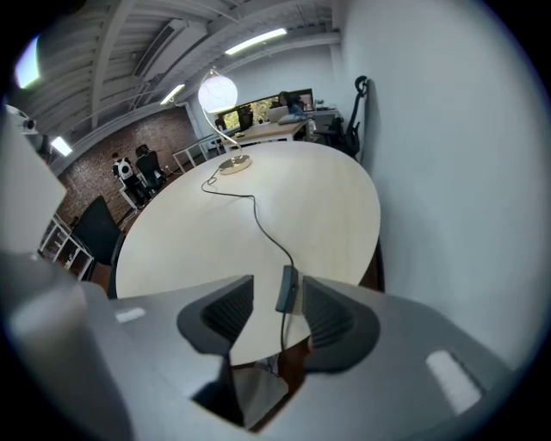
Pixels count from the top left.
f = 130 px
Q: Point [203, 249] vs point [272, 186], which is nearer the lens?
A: point [203, 249]
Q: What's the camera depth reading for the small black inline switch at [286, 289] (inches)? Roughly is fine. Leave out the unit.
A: 6
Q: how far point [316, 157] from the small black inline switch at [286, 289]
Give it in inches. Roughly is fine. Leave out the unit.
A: 18
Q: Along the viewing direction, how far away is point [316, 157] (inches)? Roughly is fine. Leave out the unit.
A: 18
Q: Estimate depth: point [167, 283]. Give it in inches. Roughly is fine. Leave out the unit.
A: 8
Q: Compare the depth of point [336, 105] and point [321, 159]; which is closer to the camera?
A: point [321, 159]
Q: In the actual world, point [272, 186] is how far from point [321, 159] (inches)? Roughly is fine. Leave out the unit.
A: 9
